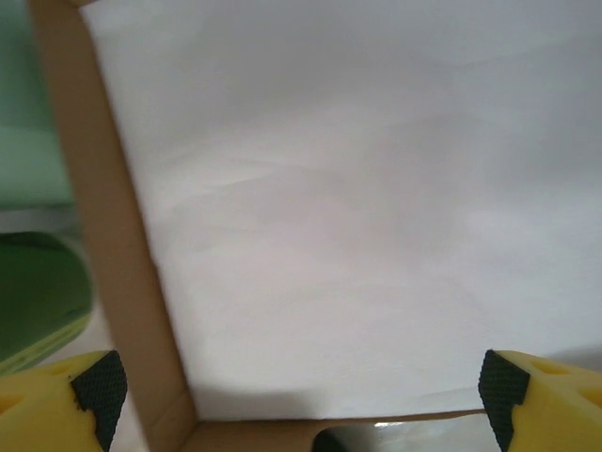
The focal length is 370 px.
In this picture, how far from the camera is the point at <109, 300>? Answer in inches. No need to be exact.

6 inches.

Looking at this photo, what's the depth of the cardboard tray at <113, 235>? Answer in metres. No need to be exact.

0.17 metres.

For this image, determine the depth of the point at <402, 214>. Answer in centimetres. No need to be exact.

16 centimetres.

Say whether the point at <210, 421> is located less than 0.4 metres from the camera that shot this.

Yes.

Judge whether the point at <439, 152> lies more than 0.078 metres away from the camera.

Yes.

